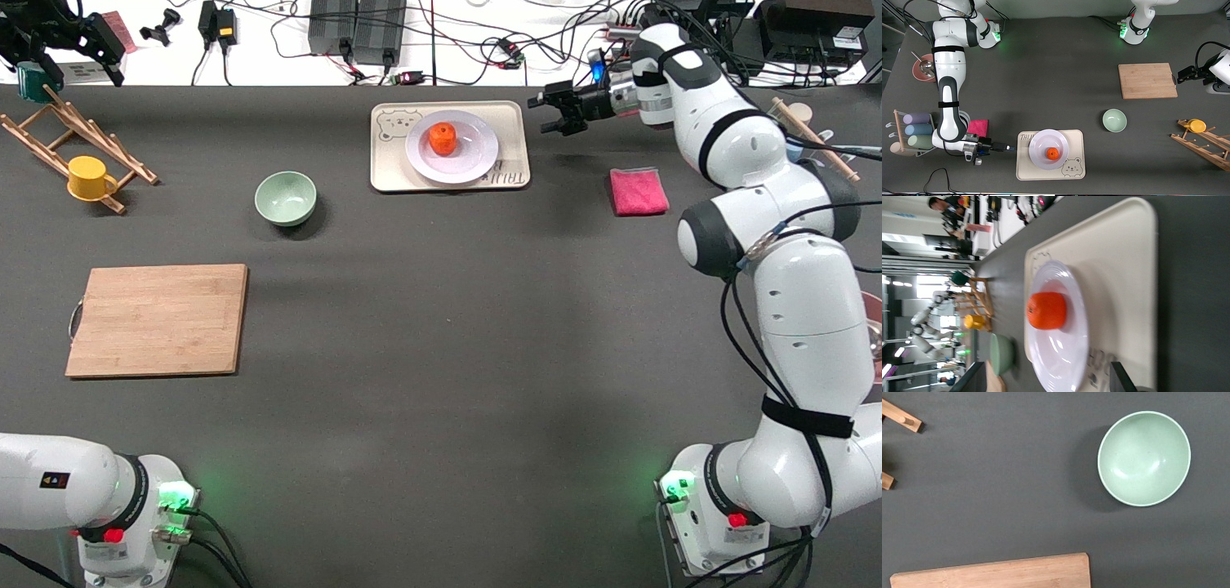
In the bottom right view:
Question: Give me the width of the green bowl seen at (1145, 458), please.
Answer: Roughly 133 millimeters.

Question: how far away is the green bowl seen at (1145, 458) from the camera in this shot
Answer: Its depth is about 544 millimeters.

